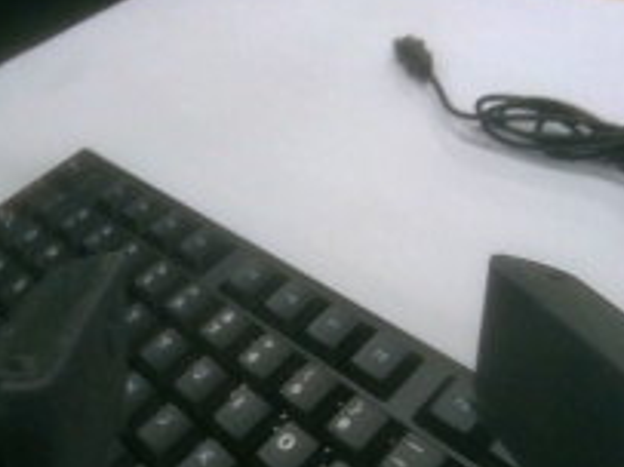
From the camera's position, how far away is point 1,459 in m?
0.066

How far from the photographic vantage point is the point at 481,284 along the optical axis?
0.253 m

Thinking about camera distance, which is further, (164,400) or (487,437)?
(164,400)

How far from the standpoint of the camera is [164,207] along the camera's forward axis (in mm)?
271

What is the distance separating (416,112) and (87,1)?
334 mm

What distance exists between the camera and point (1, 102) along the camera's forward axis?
40.5cm

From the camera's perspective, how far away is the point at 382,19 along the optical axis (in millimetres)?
421

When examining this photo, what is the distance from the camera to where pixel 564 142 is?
29.2 centimetres

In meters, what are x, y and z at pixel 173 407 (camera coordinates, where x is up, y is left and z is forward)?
(-0.053, 0.042, 0.200)

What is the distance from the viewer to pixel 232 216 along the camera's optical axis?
0.298m

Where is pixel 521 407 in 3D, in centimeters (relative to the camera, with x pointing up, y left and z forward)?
(-2.3, -2.7, 9.0)

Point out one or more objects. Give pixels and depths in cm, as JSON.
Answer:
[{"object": "keyboard", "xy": [238, 348], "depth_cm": 21.5}]

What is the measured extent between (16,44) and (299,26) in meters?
0.230

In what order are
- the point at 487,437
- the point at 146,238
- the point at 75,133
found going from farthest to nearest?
the point at 75,133 → the point at 146,238 → the point at 487,437

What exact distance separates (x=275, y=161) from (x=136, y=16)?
222 mm

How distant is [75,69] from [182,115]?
0.110 metres

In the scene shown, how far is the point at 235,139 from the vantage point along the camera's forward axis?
343mm

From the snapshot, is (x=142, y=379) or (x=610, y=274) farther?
(x=610, y=274)
